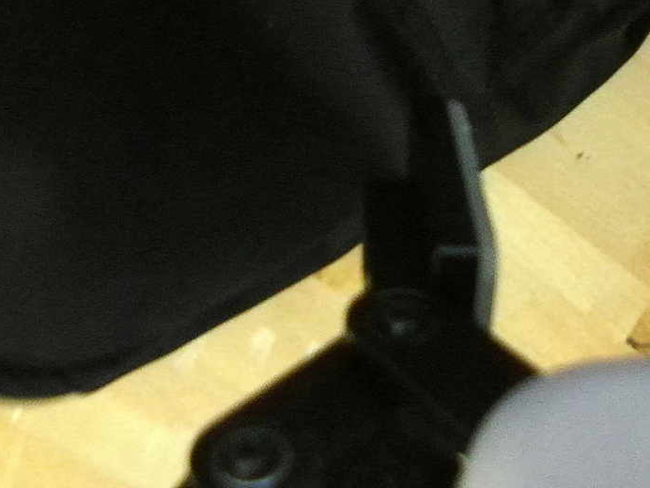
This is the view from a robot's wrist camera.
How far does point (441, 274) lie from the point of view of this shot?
~11.0 cm
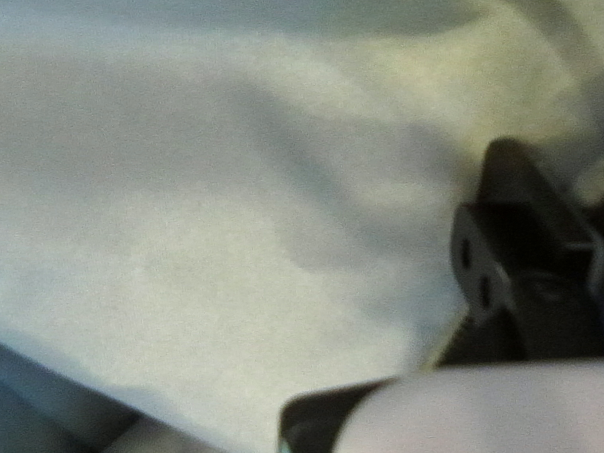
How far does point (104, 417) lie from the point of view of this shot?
~26.1 cm
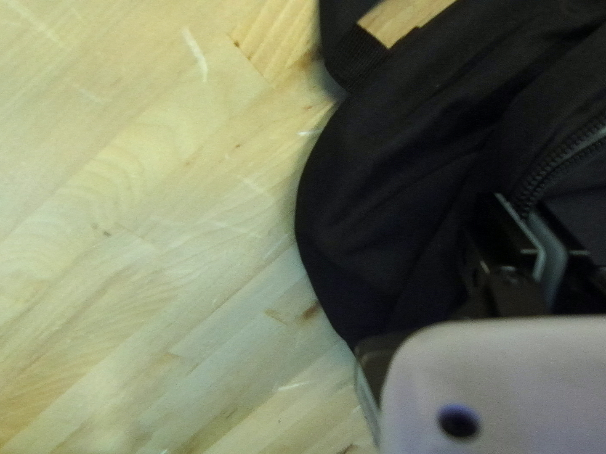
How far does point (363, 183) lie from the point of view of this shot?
~19.2 cm
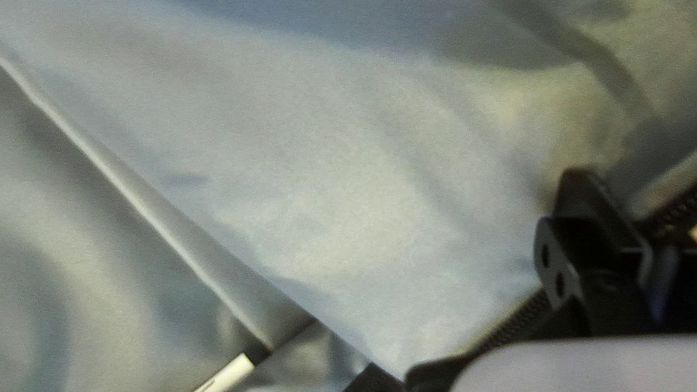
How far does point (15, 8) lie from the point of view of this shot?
~15.3 cm
